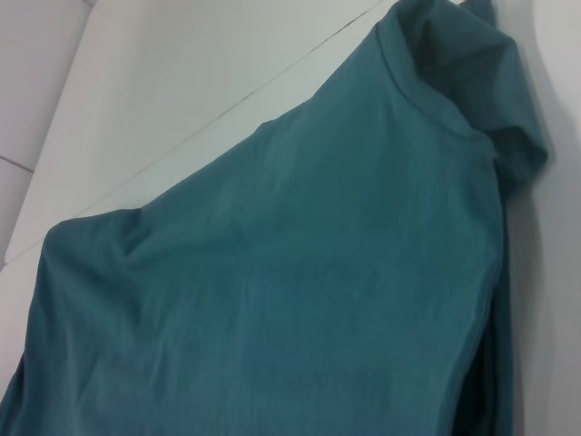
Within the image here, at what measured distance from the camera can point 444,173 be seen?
0.899 feet

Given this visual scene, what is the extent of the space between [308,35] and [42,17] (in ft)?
2.672

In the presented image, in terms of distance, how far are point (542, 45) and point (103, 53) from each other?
81.8 centimetres

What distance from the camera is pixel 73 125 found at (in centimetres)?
87.7

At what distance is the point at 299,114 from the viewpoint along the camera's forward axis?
0.397 m

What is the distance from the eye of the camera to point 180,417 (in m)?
0.350

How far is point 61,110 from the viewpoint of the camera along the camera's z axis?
985 mm

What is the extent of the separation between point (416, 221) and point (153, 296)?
25.2cm

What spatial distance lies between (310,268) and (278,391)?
70mm

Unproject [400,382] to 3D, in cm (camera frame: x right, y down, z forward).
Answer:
(4.6, 7.1, 24.3)

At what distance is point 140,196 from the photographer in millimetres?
558

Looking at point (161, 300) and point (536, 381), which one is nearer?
point (536, 381)

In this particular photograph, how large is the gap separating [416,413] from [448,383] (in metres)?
0.021

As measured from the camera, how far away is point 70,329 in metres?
0.527

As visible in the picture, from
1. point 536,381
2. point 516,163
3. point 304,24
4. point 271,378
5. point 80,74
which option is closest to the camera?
point 536,381

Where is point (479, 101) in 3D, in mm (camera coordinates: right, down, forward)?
(91, -59, 274)

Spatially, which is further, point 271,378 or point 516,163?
point 271,378

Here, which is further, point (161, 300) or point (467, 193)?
point (161, 300)

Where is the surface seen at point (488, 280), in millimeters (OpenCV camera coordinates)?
(80, 24, 228)

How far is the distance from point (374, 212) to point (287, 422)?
0.389 ft

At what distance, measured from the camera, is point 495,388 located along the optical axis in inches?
8.59

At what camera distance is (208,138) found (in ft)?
1.632

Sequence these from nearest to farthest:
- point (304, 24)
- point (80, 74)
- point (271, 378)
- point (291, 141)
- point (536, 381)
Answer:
point (536, 381) → point (271, 378) → point (291, 141) → point (304, 24) → point (80, 74)
